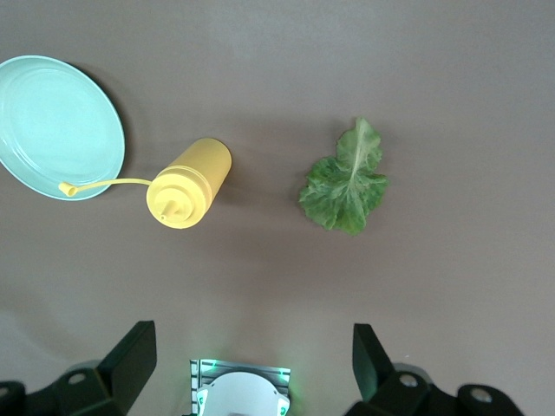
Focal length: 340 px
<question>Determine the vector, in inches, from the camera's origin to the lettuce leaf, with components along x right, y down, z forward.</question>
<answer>(3.6, -1.1, 18.9)</answer>
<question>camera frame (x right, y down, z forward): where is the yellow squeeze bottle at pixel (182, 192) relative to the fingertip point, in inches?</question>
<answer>(-3.3, -3.0, 6.4)</answer>
